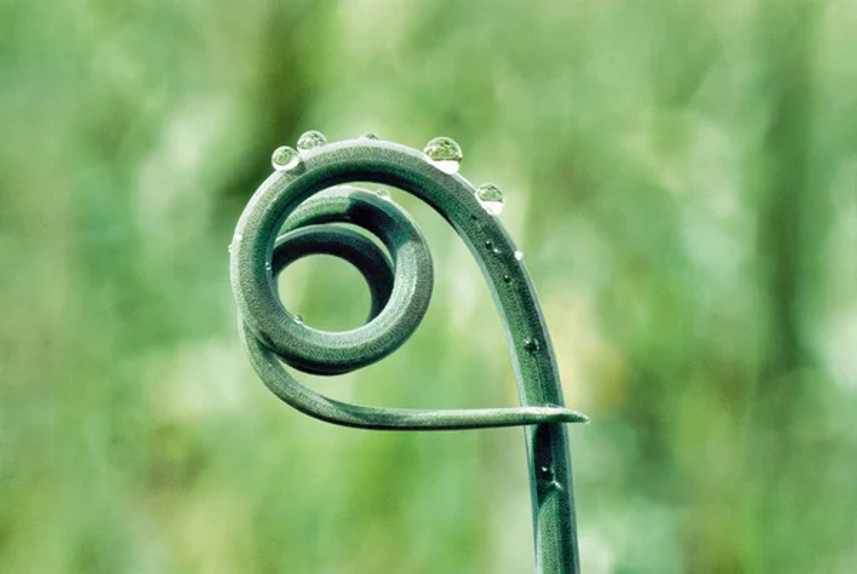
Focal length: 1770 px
Q1. For this image, is the spiral coil of tendril seen at x=397, y=300 less than 0.05 m away from the camera? Return a boolean.
A1. False

Q2. What is the Euclidean distance between the spiral coil of tendril seen at x=397, y=300 and the inner spiral loop seen at x=374, y=267? In m, please.
A2. 0.006 m.

Q3. From the camera, how far is the spot at pixel x=374, y=266? In m, please.
A3. 0.122 m.

Q4. Based on this photo, what's the distance between the spot at pixel x=406, y=270 and the spot at pixel x=342, y=343? In m, please.
A4. 0.007 m.

